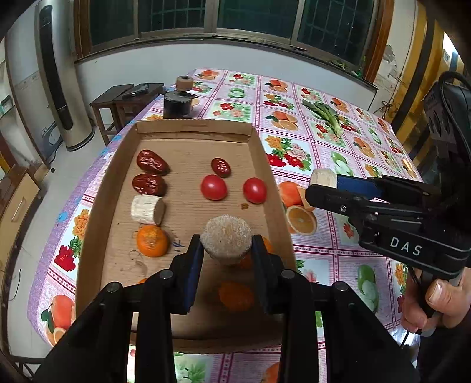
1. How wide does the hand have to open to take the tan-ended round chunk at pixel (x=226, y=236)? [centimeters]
Just about 3.0 centimeters.
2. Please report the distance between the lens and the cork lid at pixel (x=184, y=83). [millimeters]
Close to 281 millimeters.
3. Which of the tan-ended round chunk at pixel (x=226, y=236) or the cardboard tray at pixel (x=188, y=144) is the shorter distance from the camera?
The tan-ended round chunk is closer to the camera.
